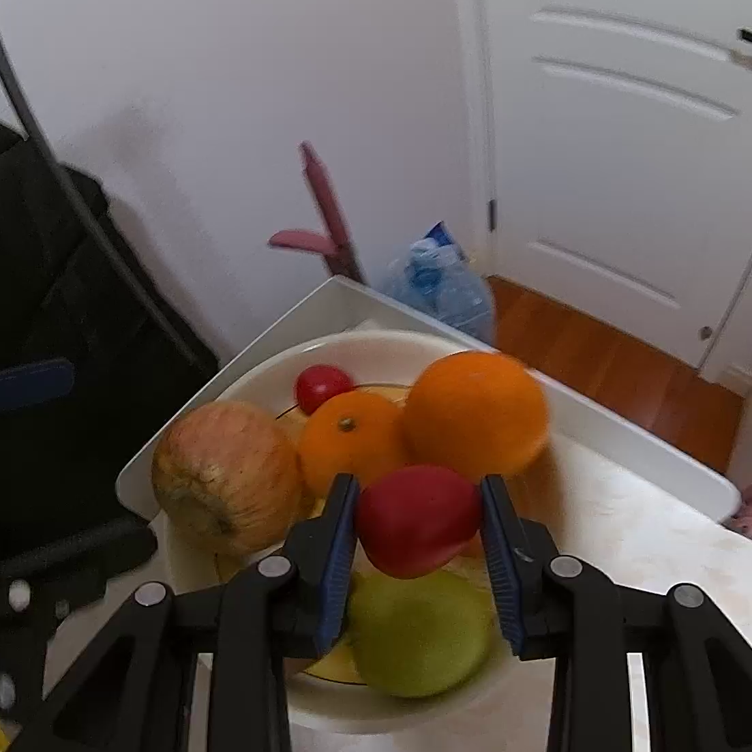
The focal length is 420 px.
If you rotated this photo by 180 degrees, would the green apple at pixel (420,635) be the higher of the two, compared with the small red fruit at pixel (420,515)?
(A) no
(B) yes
B

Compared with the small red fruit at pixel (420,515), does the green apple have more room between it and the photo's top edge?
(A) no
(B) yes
B

